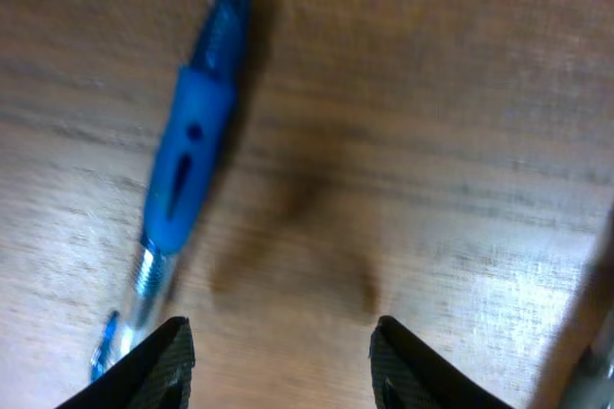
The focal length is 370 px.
What up/down adjustment of the end effector, in its own frame, centers it on the blue pen at (202, 102)? Roughly is fine. 59 millimetres up in the tool frame.
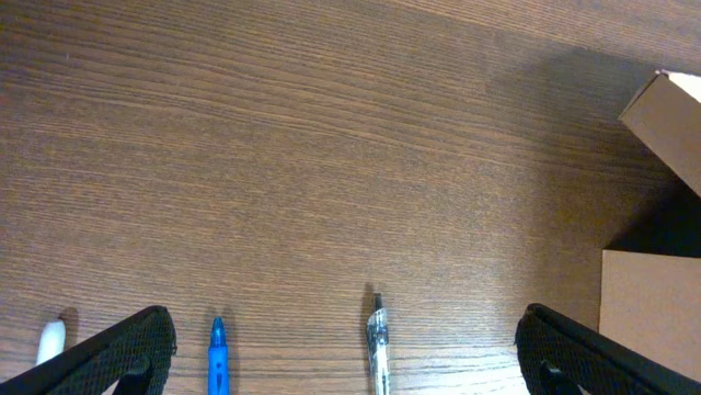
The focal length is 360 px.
What up/down adjustment of the end effector, in its own frame, centers it on the blue pen at (217, 343)? Roughly is fine. 101 millimetres down in the tool frame.
